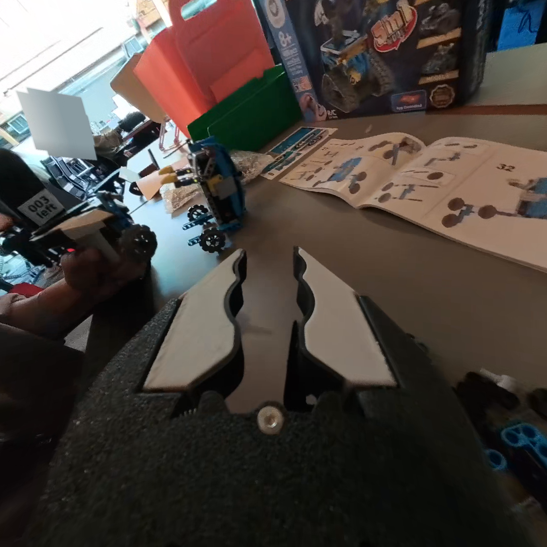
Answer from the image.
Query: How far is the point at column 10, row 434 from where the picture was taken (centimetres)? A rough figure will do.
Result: Around 25 centimetres.
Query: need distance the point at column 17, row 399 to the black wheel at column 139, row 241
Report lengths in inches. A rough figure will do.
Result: Around 10 inches.
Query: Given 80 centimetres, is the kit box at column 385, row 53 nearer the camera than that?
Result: Yes.
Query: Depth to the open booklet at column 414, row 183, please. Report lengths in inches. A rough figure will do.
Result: Around 10 inches.
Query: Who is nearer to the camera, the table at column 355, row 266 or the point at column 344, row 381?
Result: The point at column 344, row 381.
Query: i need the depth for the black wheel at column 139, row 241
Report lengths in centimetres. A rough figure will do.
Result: Around 23 centimetres.
